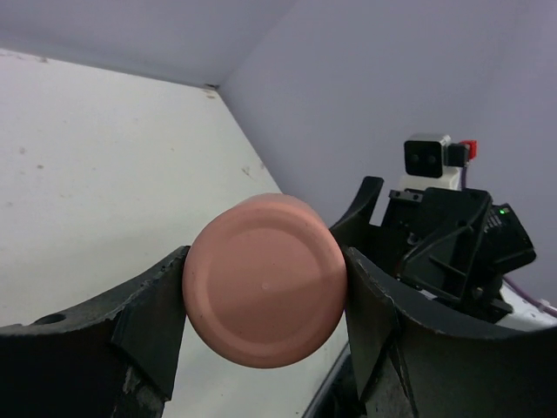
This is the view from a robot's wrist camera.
Input: Estimate depth: the spot at (278, 144). Give it in inches. Digits only.
Output: 36.2
Input: Depth of the spot at (270, 37) from the viewer (inches)? Digits only.
Output: 34.6
Input: What's the range from the camera to the spot at (379, 271) (inches)? Digits only.
Output: 4.3
Input: What's the 3D distance the spot at (43, 165) to the spot at (270, 37) (inches)? Digits only.
Output: 25.8
Input: Check: the spot at (513, 199) nearer than 20 inches to camera? (Y/N)
Output: N
Input: How far does the spot at (78, 58) lie from the point of view of this shot (inches)? Digits only.
Output: 23.8
Input: Judge whether the spot at (263, 104) lies more than 60 inches away from the camera. (Y/N)
Output: N
